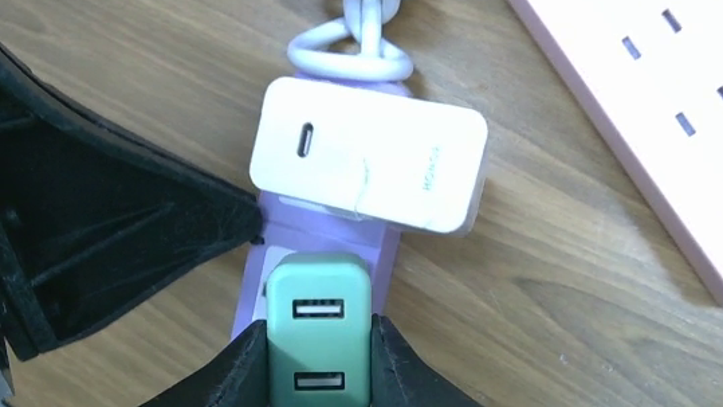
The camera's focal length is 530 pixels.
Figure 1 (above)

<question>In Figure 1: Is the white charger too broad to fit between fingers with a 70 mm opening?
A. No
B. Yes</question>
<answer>A.</answer>
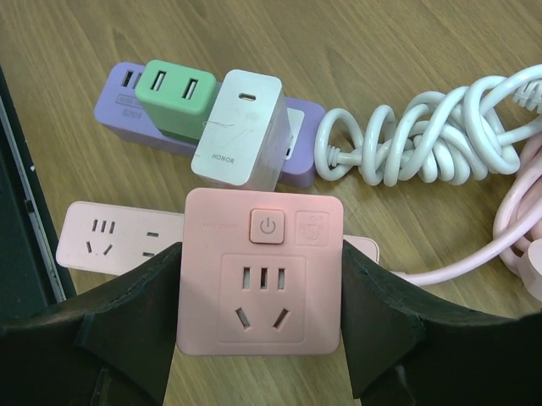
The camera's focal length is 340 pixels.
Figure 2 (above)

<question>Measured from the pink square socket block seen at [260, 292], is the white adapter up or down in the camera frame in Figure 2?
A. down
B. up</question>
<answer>B.</answer>
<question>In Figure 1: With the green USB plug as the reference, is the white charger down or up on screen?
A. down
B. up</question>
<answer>B.</answer>
